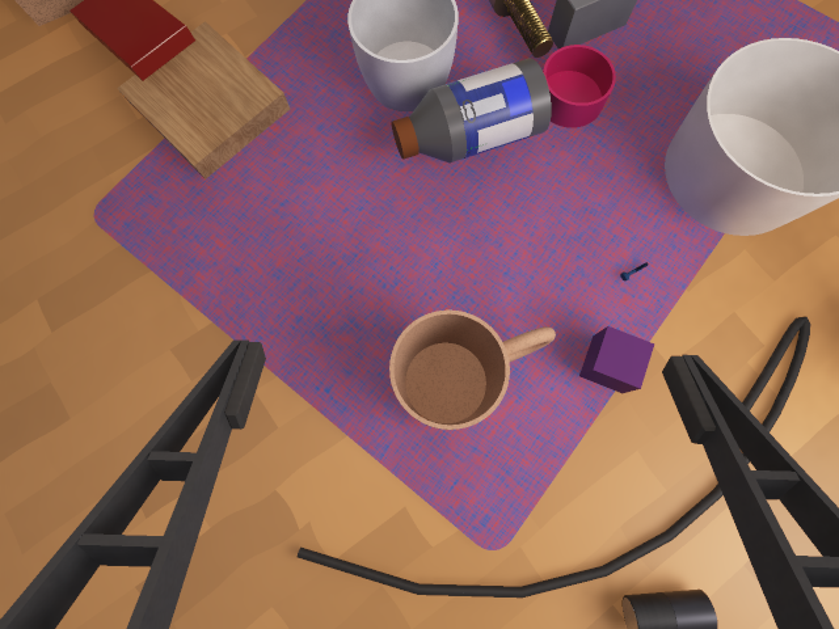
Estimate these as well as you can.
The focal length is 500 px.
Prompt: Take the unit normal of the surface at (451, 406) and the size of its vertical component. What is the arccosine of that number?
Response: 0 deg.

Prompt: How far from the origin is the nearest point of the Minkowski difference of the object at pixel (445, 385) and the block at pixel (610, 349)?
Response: 1.3 inches.

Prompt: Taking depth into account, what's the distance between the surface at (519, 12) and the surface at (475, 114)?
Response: 5.2 inches.

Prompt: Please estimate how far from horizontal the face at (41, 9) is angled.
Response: 90 deg.

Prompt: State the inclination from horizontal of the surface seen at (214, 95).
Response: 0 deg.

